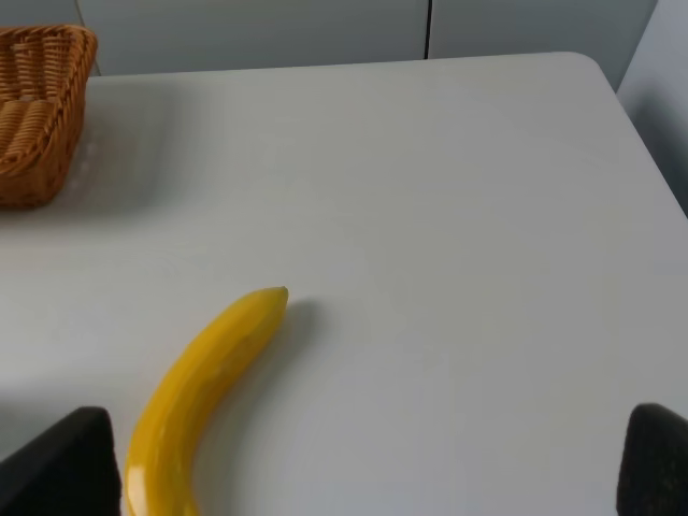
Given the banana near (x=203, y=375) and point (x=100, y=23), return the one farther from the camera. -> point (x=100, y=23)
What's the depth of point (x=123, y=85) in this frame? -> 630 mm
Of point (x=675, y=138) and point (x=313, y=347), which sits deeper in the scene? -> point (x=675, y=138)
